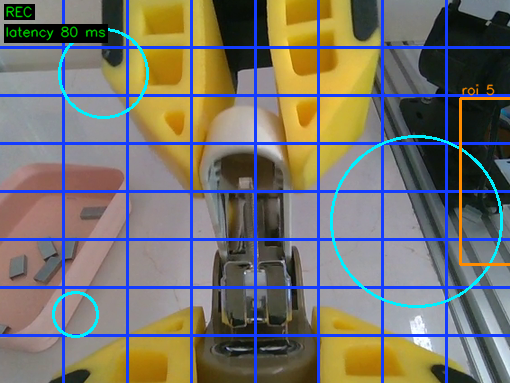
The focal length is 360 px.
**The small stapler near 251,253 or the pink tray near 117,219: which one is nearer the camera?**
the small stapler

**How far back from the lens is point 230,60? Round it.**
approx. 0.14 m

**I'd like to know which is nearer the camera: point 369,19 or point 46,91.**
point 369,19

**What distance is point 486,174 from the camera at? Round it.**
approx. 0.35 m

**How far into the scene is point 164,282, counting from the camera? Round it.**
approx. 0.31 m

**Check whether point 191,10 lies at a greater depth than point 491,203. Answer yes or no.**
no

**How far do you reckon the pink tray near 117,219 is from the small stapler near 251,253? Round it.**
approx. 0.30 m

